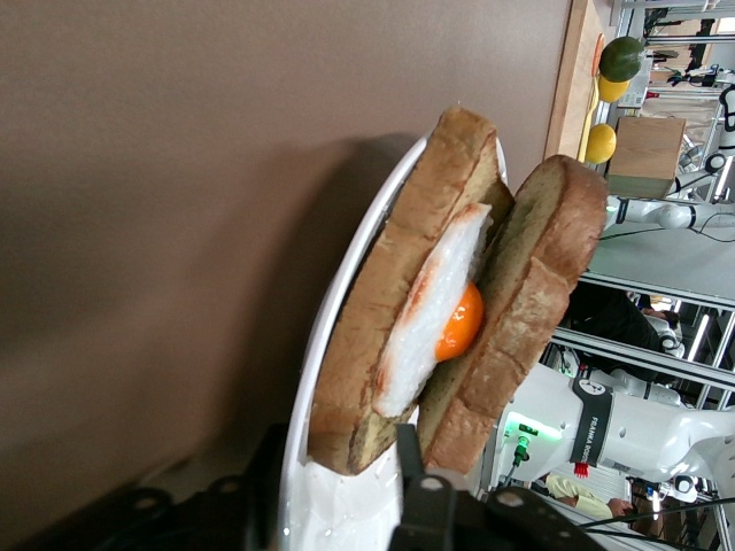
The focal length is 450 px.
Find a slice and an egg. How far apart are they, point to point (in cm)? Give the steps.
Slice: at (544, 243), depth ≈ 14.7 cm
Egg: at (440, 318), depth ≈ 14.8 cm
Gap across the image ≈ 4.2 cm
Depth gap = 14.8 − 14.7 = 0.1 cm
Straight-line distance = √(gap across the image² + depth gap²) = √(4.2² + 0.1²) = 4.2 cm
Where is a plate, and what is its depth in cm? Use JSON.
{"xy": [330, 511], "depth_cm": 17.5}
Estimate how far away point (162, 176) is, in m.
0.101
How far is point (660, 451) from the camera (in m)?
0.599
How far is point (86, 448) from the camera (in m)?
0.099
